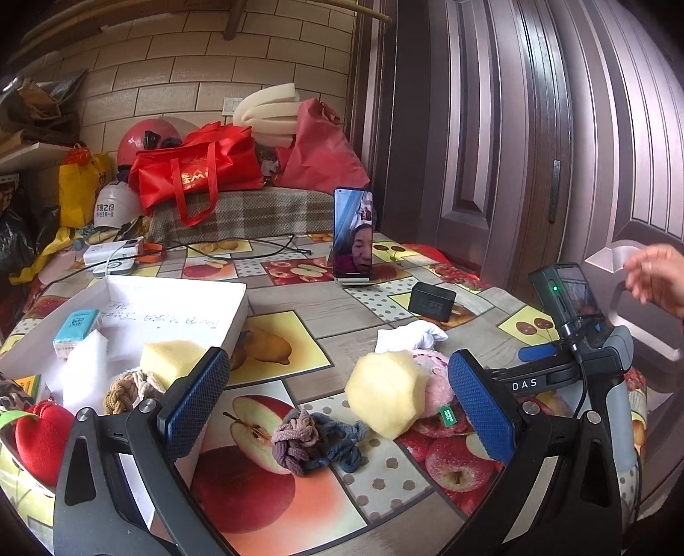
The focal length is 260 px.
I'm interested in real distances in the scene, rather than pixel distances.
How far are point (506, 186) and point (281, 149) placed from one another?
74.5 centimetres

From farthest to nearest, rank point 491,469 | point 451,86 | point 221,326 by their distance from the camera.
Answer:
1. point 451,86
2. point 221,326
3. point 491,469

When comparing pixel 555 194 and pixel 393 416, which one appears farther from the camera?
pixel 555 194

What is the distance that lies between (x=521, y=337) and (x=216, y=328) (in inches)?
16.34

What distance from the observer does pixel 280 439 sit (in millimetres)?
135

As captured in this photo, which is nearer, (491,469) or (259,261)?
(491,469)

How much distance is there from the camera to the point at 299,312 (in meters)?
0.35

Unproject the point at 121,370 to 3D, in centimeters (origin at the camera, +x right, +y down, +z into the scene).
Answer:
(-21.3, 8.9, 18.2)

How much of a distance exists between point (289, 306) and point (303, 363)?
12.2cm

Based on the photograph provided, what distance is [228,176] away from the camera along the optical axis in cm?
65.4

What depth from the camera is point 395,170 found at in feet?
2.82

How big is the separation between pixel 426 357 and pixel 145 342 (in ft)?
0.96

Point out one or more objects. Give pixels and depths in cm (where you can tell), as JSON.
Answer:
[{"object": "white box", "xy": [171, 300], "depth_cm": 30.2}, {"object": "tissue pack", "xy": [77, 329]}, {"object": "stand", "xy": [353, 281], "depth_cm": 43.7}, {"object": "pink plush", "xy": [432, 381], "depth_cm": 18.6}, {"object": "white glove", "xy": [411, 336], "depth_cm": 24.9}, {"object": "knotted purple-blue rope toy", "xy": [314, 441]}]

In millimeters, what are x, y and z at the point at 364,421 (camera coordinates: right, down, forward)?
(20, 109, 181)

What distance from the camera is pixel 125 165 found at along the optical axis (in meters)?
0.58

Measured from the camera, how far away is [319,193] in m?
0.78

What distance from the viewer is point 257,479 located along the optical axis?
0.425 ft

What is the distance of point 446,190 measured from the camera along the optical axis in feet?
2.76
